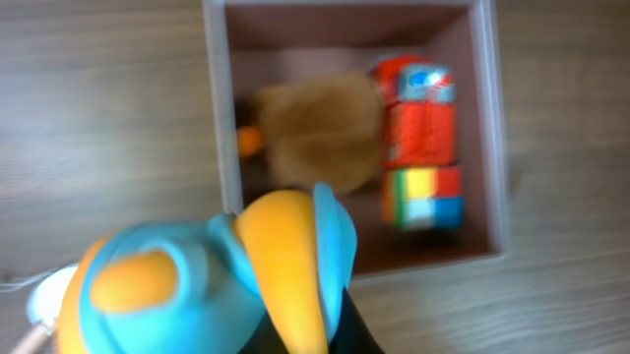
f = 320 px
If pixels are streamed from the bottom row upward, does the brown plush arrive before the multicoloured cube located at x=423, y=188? no
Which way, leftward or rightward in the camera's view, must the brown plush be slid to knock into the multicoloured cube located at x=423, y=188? rightward
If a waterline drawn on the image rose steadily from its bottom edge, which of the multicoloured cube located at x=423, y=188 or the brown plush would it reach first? the multicoloured cube
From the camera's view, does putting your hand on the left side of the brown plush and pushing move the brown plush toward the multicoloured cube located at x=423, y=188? yes
